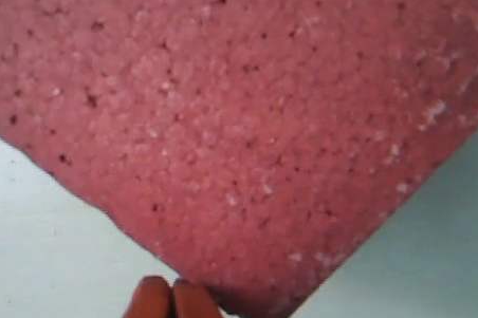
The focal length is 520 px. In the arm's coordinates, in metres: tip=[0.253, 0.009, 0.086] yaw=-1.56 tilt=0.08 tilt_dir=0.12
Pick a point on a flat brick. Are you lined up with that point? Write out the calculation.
Flat brick: at (198, 107)
Spot straight below the gripper: (171, 192)
Gap right in the picture ≈ 0.005 m
Gap up in the picture ≈ 0.048 m
Picture right, in the arm's axes = (cos(yaw), sin(yaw)) = (cos(-1.56), sin(-1.56)) = (0.011, -1.000)
Picture up, in the arm's axes = (-sin(yaw), cos(yaw)) = (1.000, 0.011)
Move = gap right * picture right + gap up * picture up = 0.005 * (0.011, -1.000) + 0.048 * (1.000, 0.011) = (0.048, -0.004) m
Target = tip + move = (0.253, 0.009) + (0.048, -0.004) = (0.301, 0.005) m
Length of the move = sqrt(0.048^2 + (-0.004)^2) = 0.048 m
Lined up (within 0.02 m)? 0.048 >= 0.02, so no
